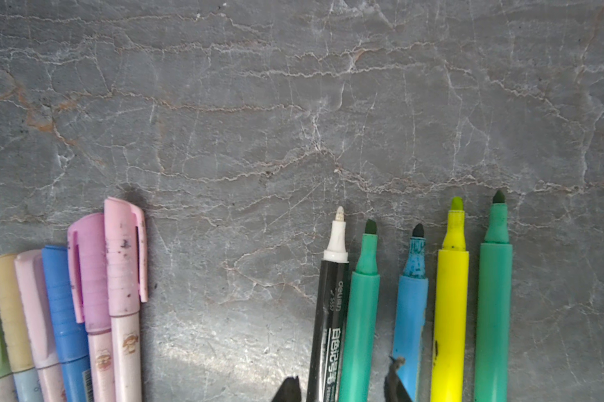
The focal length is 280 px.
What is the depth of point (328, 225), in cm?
15.4
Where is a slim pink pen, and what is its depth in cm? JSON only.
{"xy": [30, 277], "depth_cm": 14.2}
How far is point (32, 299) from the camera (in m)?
0.143
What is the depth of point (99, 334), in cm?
14.4
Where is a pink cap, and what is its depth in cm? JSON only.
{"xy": [85, 232], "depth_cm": 14.3}
